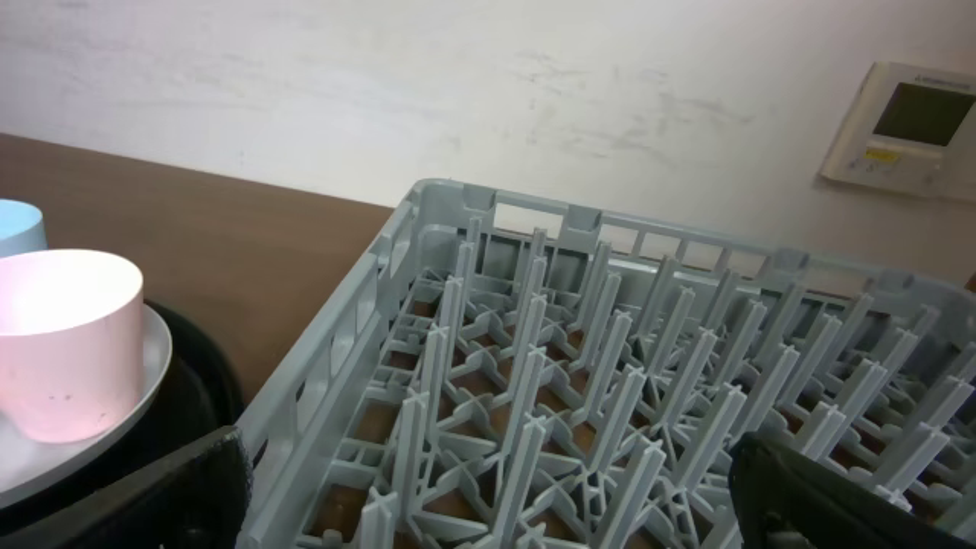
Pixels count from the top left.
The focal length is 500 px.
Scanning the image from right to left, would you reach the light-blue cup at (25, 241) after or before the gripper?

after

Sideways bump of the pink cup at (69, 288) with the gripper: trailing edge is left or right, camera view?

right

